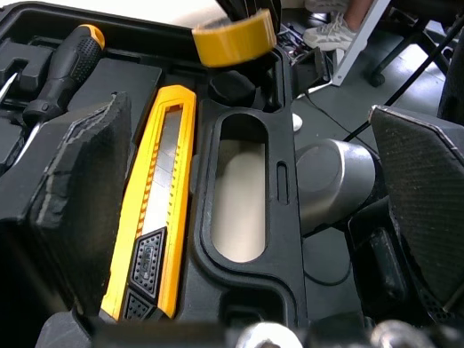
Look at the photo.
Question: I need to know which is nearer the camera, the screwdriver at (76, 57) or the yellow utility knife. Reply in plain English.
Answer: The yellow utility knife is closer.

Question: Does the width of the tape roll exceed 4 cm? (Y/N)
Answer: N

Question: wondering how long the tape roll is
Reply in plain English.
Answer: around 4.3 cm

